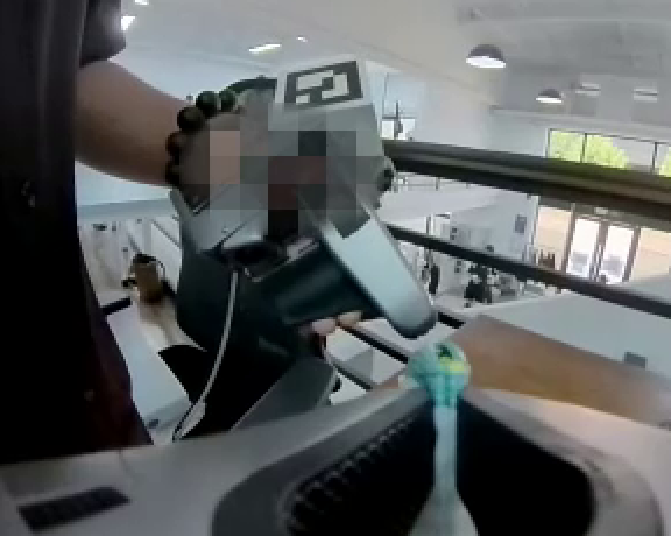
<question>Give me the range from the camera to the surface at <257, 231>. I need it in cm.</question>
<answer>It's about 22.2 cm away.</answer>
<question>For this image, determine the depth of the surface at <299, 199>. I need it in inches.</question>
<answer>The surface at <299, 199> sits about 8.2 in away.</answer>
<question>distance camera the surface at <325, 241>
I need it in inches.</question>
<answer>Around 7.5 in.</answer>
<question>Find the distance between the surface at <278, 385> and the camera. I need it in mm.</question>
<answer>Depth: 567 mm.</answer>
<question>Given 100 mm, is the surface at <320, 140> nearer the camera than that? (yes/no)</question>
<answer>No.</answer>
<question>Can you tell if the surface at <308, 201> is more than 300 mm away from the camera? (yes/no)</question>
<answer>No.</answer>
